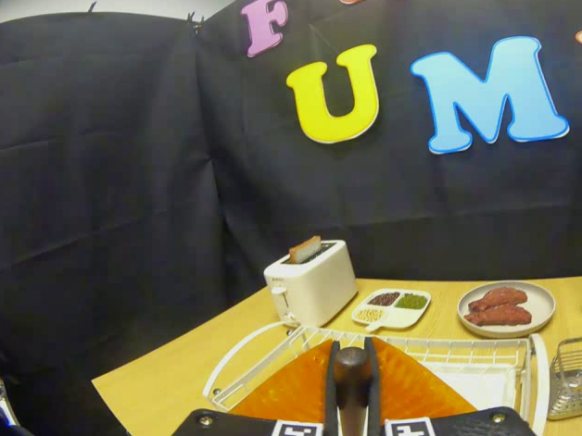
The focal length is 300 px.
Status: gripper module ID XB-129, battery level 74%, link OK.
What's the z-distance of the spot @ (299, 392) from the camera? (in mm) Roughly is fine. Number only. 93
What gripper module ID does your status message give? XB-129
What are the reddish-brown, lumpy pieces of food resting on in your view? A round, pale plate
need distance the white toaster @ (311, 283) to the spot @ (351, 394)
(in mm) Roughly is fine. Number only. 507
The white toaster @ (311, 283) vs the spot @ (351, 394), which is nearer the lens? spot @ (351, 394)
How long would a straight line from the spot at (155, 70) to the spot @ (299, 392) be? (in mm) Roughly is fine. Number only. 1278
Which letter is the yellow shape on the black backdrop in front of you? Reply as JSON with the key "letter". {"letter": "U"}
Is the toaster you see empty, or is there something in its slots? Bread in its slots
